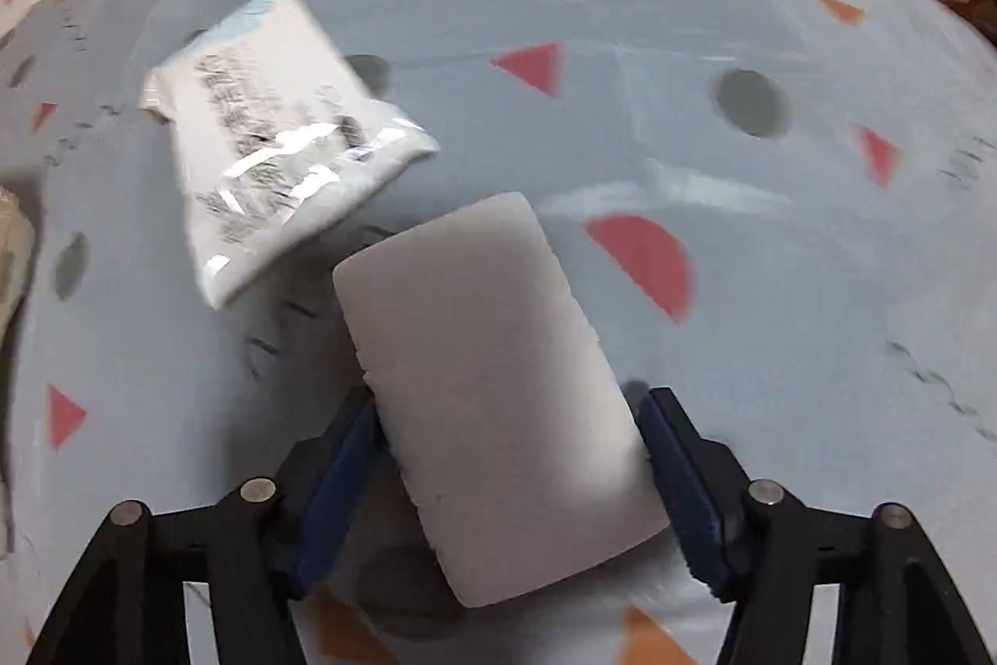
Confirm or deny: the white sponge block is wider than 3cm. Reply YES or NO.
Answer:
YES.
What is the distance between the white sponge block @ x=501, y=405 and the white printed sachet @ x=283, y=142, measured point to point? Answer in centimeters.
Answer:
About 10.3cm.
